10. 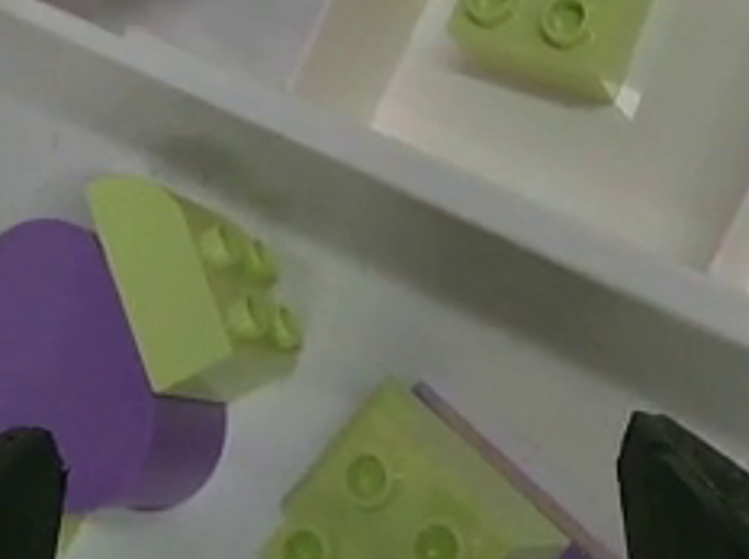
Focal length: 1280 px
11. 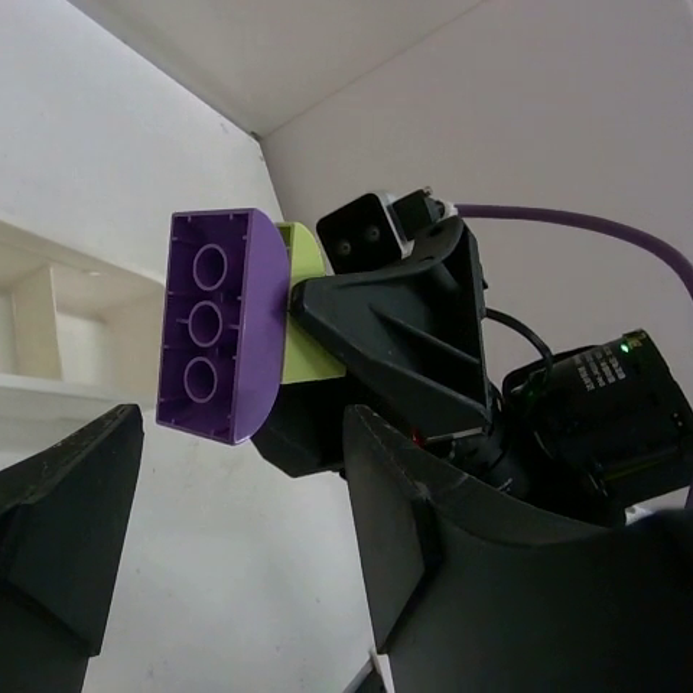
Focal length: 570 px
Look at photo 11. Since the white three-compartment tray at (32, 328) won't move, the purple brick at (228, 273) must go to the left in the image to meet it.
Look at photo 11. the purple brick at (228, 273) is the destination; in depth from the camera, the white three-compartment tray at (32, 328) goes closer
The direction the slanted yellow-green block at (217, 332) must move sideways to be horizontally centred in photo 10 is right.
